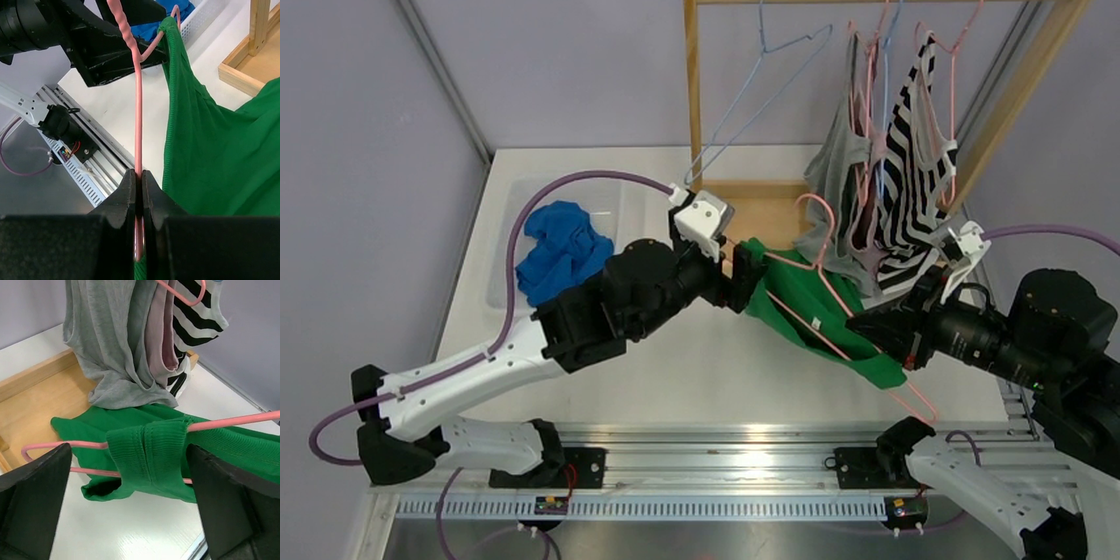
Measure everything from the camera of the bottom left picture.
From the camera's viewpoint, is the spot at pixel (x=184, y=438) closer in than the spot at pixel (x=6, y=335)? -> Yes.
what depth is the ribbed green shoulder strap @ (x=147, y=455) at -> 14 cm.
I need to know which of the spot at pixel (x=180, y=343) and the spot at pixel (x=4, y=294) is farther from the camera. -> The spot at pixel (x=4, y=294).
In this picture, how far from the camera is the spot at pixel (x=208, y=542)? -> 12 cm.
